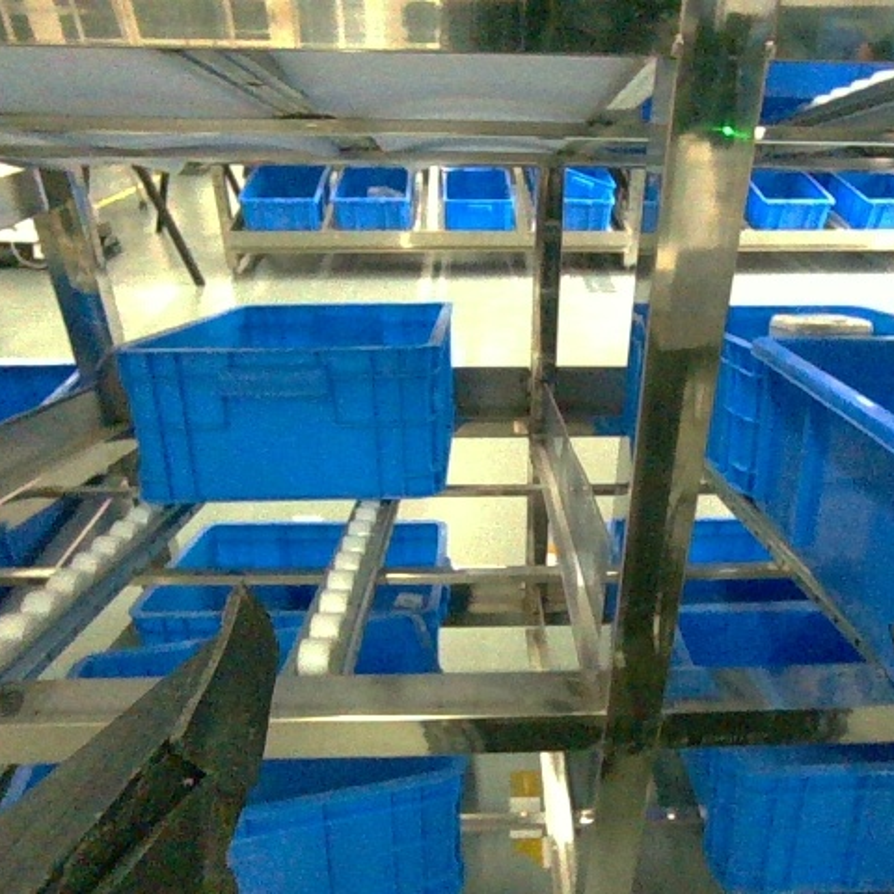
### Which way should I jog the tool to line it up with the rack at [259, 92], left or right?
To grasp the rack at [259, 92], the jaws have to slide left.

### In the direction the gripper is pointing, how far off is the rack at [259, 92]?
The approach depth from the fingertips to the rack at [259, 92] is about 0.392 meters.

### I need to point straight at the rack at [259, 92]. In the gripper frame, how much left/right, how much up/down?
The sideways and vertical offset from the gripper's axis to the rack at [259, 92] is 0.159 meters left and 0.035 meters up.

